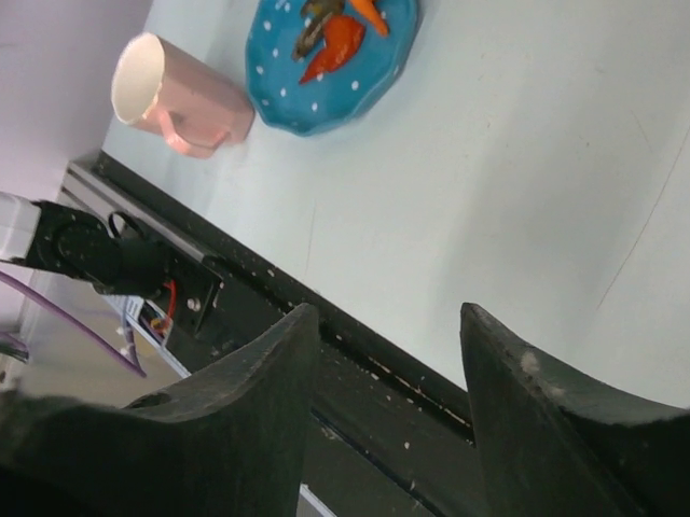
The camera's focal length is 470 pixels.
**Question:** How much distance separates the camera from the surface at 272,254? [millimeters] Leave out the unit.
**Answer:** 465

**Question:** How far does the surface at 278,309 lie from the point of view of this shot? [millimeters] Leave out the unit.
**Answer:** 451

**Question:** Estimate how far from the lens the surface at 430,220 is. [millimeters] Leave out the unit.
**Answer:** 365

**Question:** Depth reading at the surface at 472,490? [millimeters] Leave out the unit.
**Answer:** 317

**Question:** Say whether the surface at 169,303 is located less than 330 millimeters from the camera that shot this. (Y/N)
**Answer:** N

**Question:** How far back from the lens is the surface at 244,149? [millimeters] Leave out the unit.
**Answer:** 508

